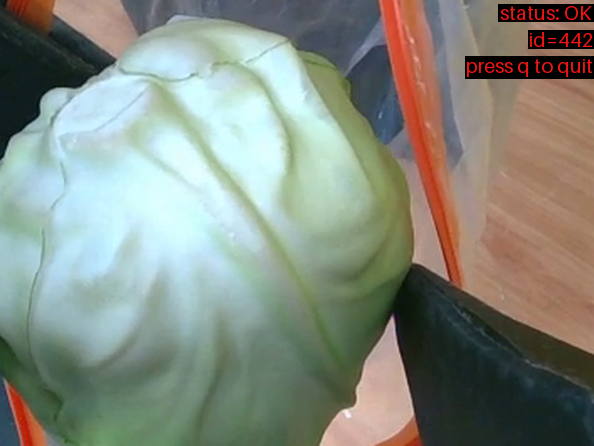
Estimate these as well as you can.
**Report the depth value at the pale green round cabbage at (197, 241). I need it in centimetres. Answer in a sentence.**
From where the picture was taken, the pale green round cabbage at (197, 241) is about 10.3cm away.

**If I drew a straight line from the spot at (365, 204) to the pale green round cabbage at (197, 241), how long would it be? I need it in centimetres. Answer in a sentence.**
The direct distance between the spot at (365, 204) and the pale green round cabbage at (197, 241) works out to 3.2cm.

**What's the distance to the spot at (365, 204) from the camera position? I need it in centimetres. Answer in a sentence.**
From the viewpoint of this photo, the spot at (365, 204) is 11.8cm away.

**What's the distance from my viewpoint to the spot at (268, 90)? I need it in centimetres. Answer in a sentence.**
The picture puts the spot at (268, 90) at a depth of 11.8cm.

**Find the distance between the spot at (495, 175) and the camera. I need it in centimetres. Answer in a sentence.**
The distance from the camera to the spot at (495, 175) is 37.4cm.

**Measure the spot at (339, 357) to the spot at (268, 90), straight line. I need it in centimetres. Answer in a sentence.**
The distance separating the spot at (339, 357) and the spot at (268, 90) is roughly 5.0cm.

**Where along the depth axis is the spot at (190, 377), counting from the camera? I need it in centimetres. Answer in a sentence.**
Relative to the camera, the spot at (190, 377) sits at a depth of 10.6cm.

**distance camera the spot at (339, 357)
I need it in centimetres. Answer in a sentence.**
The spot at (339, 357) has a depth from the camera of 11.9cm.

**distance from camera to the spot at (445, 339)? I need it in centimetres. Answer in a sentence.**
Seen from the camera, the spot at (445, 339) lies at a depth of 12.1cm.

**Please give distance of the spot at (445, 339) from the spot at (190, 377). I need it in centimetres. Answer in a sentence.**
The spot at (445, 339) and the spot at (190, 377) are 4.6cm apart.

